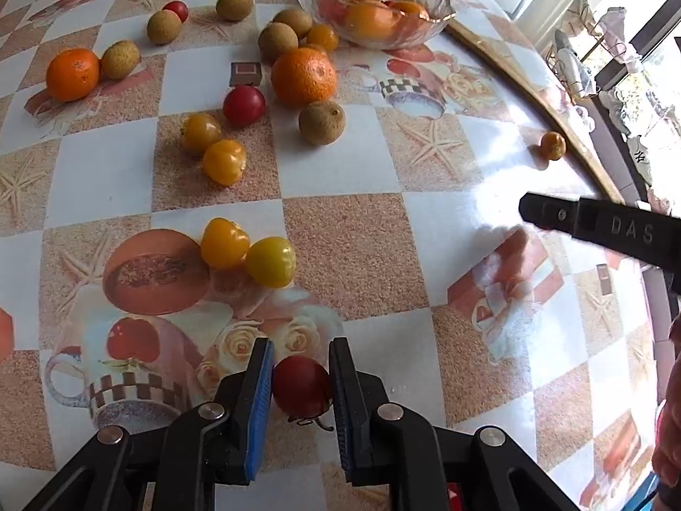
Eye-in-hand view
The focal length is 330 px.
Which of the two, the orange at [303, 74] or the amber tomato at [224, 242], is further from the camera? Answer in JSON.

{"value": "orange"}

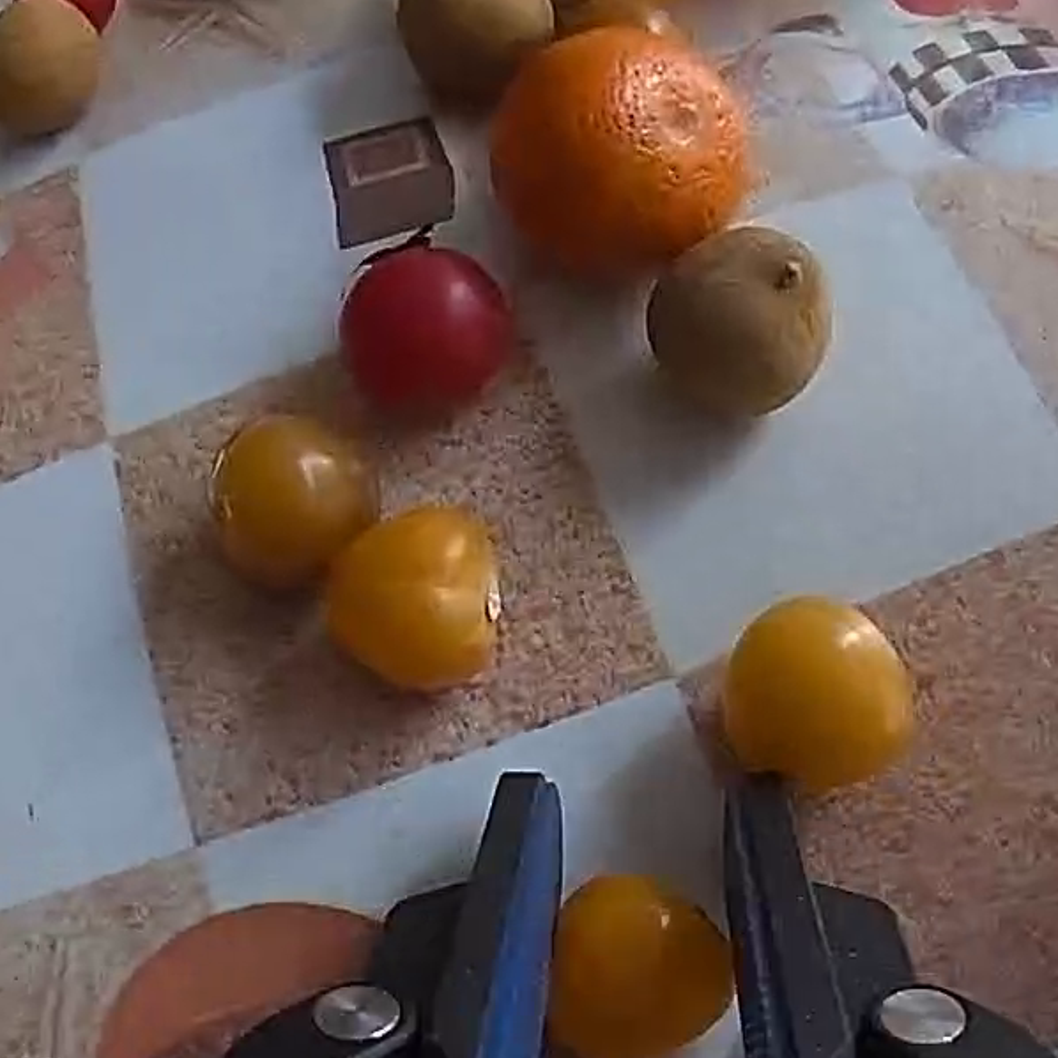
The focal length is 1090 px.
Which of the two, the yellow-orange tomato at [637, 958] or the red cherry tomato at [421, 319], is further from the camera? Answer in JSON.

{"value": "red cherry tomato"}

